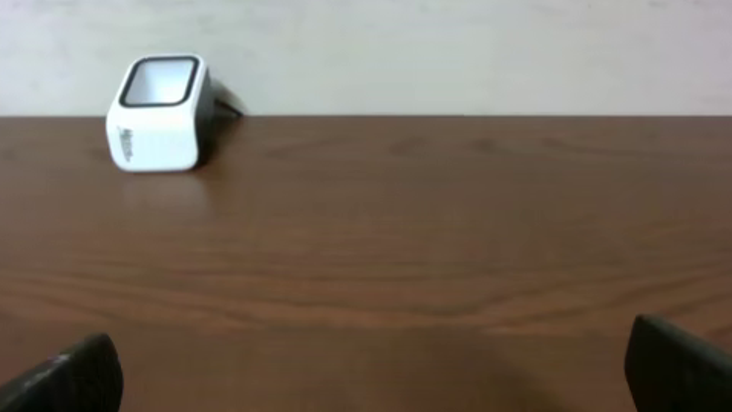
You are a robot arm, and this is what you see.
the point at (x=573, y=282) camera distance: 13.8 inches.
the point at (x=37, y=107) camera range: 24.9 inches.
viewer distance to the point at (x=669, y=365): 3.3 inches.
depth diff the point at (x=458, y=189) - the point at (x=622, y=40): -3.6 inches.
